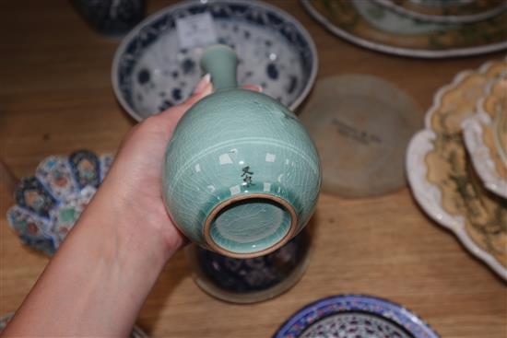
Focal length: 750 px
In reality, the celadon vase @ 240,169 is 12 centimeters wide.
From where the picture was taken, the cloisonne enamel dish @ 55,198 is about 77 centimeters away.
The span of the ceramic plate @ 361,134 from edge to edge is 14 centimeters.
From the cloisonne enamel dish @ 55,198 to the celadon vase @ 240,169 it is 29 centimeters.
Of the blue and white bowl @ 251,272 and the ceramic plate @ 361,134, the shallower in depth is the blue and white bowl.
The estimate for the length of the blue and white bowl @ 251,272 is 11 centimeters.
